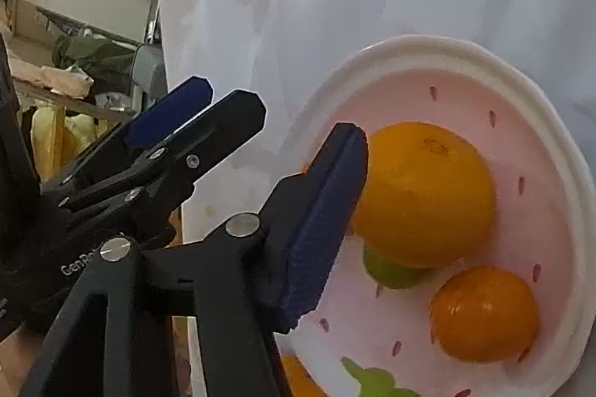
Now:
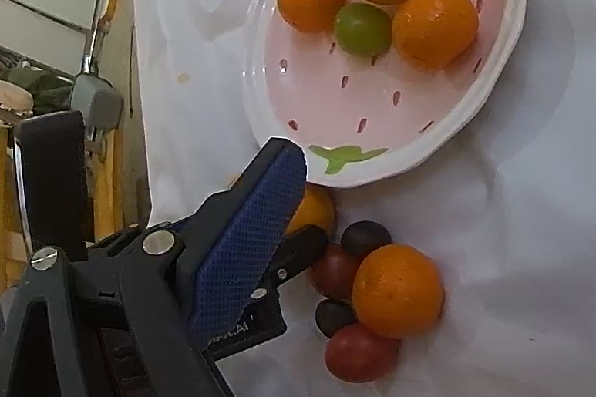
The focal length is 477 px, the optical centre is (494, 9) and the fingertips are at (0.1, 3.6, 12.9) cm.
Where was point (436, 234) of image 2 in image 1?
out of view
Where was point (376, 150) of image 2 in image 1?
[409, 392]
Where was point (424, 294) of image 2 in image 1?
out of view
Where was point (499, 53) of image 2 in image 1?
[554, 368]
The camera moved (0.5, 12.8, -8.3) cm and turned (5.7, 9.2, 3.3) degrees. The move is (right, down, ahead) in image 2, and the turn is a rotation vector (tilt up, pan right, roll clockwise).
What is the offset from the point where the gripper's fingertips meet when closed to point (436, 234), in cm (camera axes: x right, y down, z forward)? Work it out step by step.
In image 1: out of view, so can't triangulate
Depth ≈ 20.2 cm
Right of the camera ≈ -2.7 cm
Down from the camera ≈ 10.4 cm
From the fingertips = (right, down, depth) - fingertips = (-2.7, 10.4, 20.2) - (0.1, 3.6, 12.9) = (-2.8, 6.8, 7.3) cm
Between the fingers? no
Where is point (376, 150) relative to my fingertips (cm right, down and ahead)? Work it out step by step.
In image 1: (409, 392)
Lens distortion: too large to triangulate
Depth ≈ 22.5 cm
Right of the camera ≈ -5.9 cm
Down from the camera ≈ 7.0 cm
From the fingertips = (right, down, depth) - fingertips = (-5.9, 7.0, 22.5) - (0.1, 3.6, 12.9) = (-6.0, 3.4, 9.6) cm
Between the fingers? no
